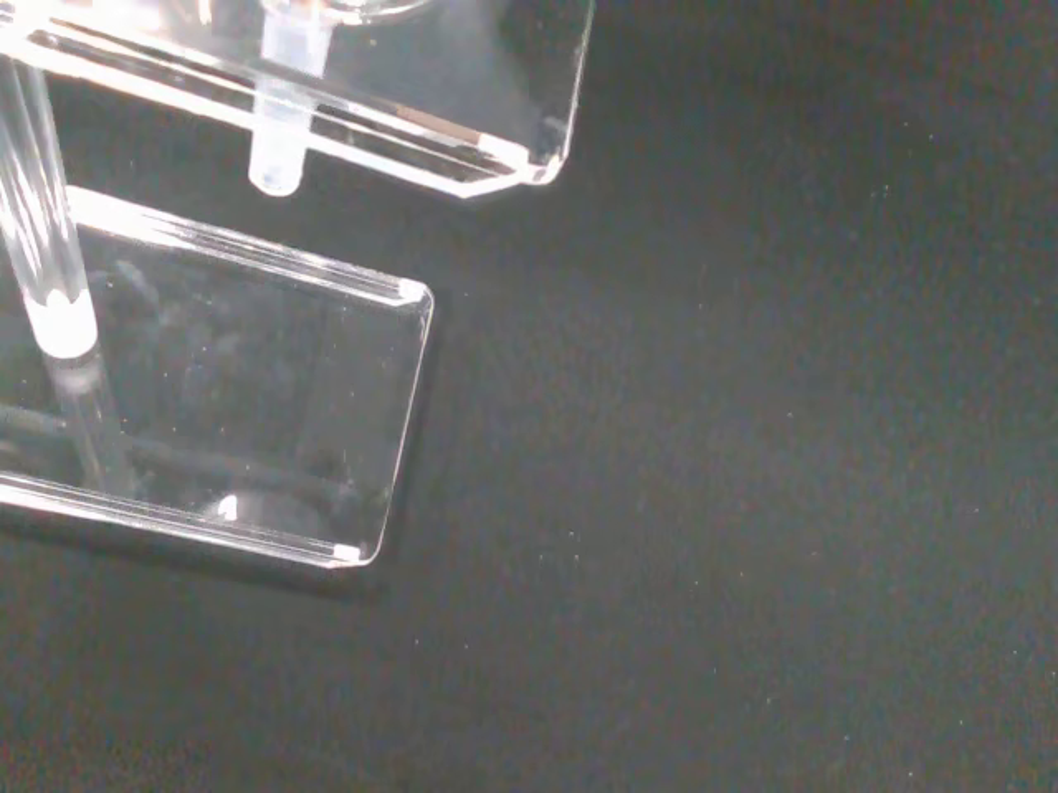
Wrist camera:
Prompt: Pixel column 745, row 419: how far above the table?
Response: 0 millimetres

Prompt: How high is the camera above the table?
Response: 289 millimetres

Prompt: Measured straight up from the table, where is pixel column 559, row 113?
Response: 178 millimetres

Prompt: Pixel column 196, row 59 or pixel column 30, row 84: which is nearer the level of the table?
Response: Pixel column 30, row 84

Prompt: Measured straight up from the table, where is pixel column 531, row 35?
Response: 178 millimetres

